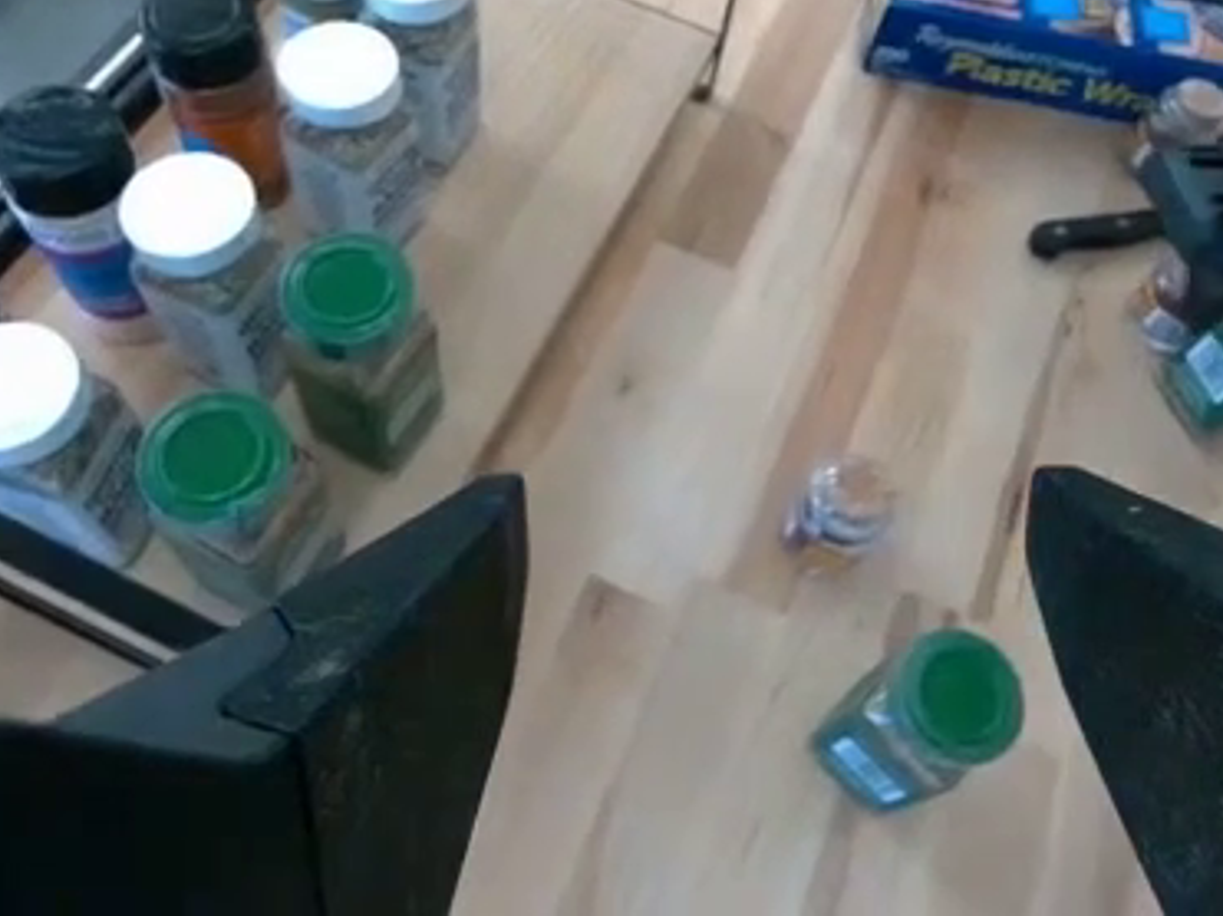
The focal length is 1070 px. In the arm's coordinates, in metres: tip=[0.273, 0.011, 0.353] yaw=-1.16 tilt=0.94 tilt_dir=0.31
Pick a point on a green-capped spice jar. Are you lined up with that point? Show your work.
Green-capped spice jar: pixel (367, 370)
Where the gripper would land, going straight down: (575, 890)
Offset right in the image ≈ -0.085 m
Offset up in the image ≈ 0.145 m
Image right, in the arm's axes = (cos(yaw), sin(yaw)) = (cos(-1.16), sin(-1.16)) = (0.399, -0.917)
Image up, in the arm's axes = (-sin(yaw), cos(yaw)) = (0.917, 0.399)
Move = offset right × image right + offset up × image up = -0.085 × (0.399, -0.917) + 0.145 × (0.917, 0.399) = (0.099, 0.136) m
Target = tip + move = (0.273, 0.011) + (0.099, 0.136) = (0.372, 0.147) m
Distance to move = √(0.099² + 0.136²) = 0.168 m
Lined up (within 0.02 m)? 0.168 ≥ 0.02, so no
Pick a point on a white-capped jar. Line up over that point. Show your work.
White-capped jar: pixel (37, 426)
Where the gripper would land, going straight down: (575, 890)
Offset right in the image ≈ -0.175 m
Offset up in the image ≈ 0.107 m
Image right, in the arm's axes = (cos(yaw), sin(yaw)) = (cos(-1.16), sin(-1.16)) = (0.399, -0.917)
Image up, in the arm's axes = (-sin(yaw), cos(yaw)) = (0.917, 0.399)
Move = offset right × image right + offset up × image up = -0.175 × (0.399, -0.917) + 0.107 × (0.917, 0.399) = (0.028, 0.203) m
Target = tip + move = (0.273, 0.011) + (0.028, 0.203) = (0.301, 0.214) m
Distance to move = √(0.028² + 0.203²) = 0.205 m
Lined up before the move (within 0.02 m)? 0.205 ≥ 0.02, so no
